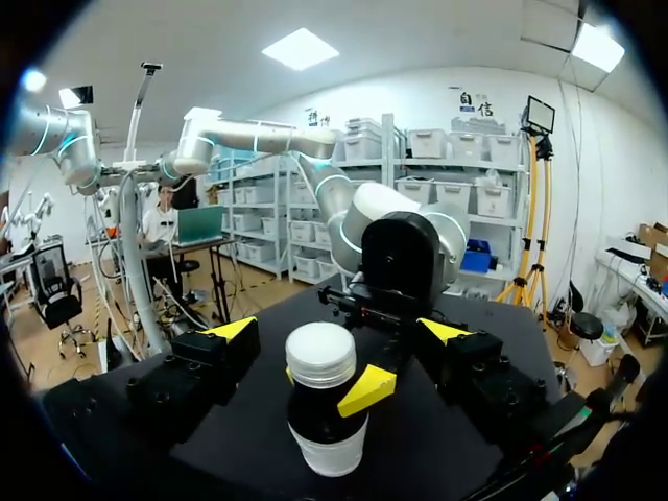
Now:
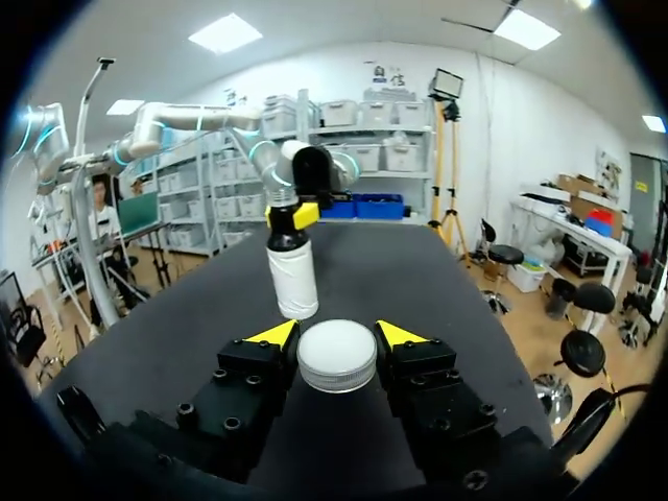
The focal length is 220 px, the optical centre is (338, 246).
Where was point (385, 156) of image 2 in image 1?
[476, 197]
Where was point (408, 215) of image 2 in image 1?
[494, 268]
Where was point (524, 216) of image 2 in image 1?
[606, 275]
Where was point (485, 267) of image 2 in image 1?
[561, 333]
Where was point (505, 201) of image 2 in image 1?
[590, 257]
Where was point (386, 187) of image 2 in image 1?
[474, 233]
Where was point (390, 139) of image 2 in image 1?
[483, 178]
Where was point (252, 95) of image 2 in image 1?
[334, 116]
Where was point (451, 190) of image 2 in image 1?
[540, 242]
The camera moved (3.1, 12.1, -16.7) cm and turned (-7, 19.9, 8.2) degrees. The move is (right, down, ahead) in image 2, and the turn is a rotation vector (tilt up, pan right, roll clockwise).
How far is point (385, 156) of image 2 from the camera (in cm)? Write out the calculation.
Same point in image 1: (476, 197)
Lens distortion: too large to triangulate
Depth ≈ 176.7 cm
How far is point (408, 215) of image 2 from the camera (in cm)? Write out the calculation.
Same point in image 1: (494, 268)
Lens distortion: too large to triangulate
Depth ≈ 202.3 cm
